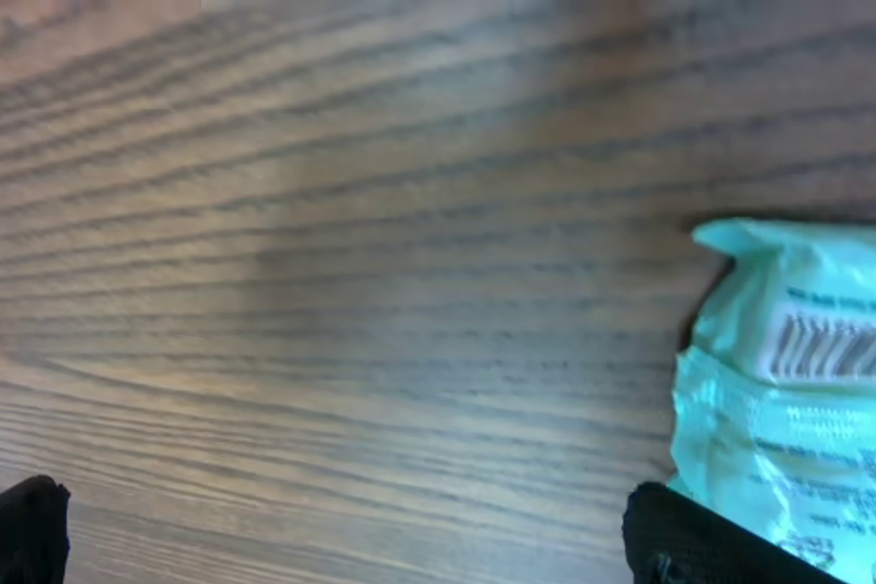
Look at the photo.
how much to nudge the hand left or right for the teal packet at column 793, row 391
Right: 81 millimetres.
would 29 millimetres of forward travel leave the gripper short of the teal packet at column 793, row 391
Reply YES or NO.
NO.
